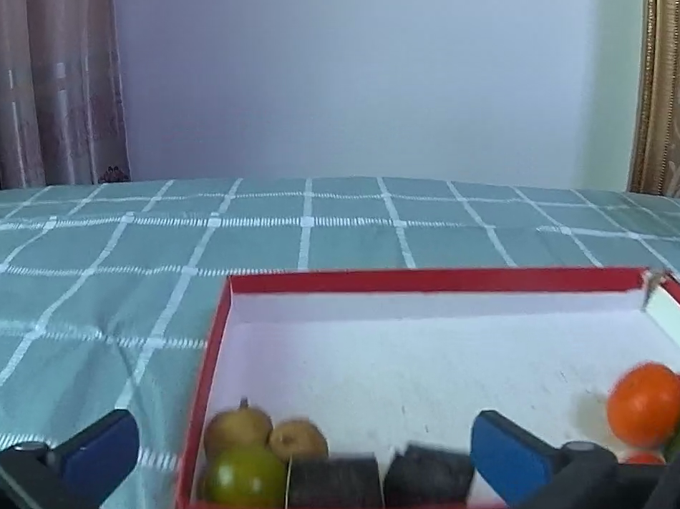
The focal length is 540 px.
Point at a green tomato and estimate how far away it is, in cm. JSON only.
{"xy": [245, 475], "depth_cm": 18.5}
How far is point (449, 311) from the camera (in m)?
0.337
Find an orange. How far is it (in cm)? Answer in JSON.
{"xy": [647, 414], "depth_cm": 21.2}
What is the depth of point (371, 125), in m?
1.111
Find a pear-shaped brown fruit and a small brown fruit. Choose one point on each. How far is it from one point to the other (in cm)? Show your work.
Pear-shaped brown fruit: at (237, 429), depth ≈ 21.4 cm
Small brown fruit: at (297, 440), depth ≈ 21.0 cm
Offset in the image plane ≈ 2.5 cm
Depth offset = 21.4 - 21.0 = 0.4 cm
Straight-line distance = √(offset in the image plane² + depth offset²) = √(2.5² + 0.4²) = 2.5 cm
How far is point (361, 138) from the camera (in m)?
1.128
